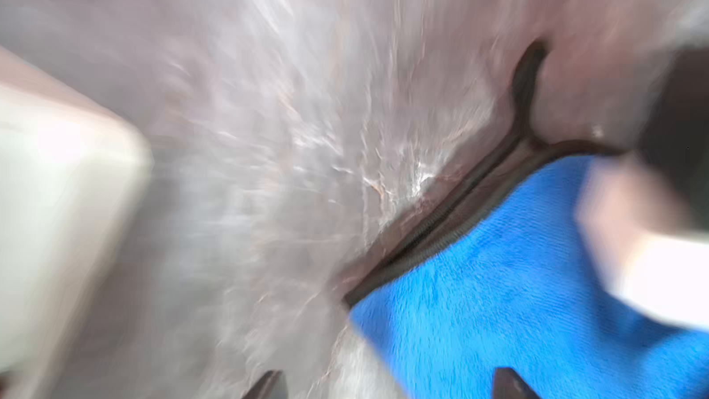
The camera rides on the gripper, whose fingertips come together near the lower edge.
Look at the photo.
the dishcloth at <497, 295> L/R of the gripper: Right.
the dishcloth at <497, 295> forward separation from fingertips along the tool axis: 3 inches.
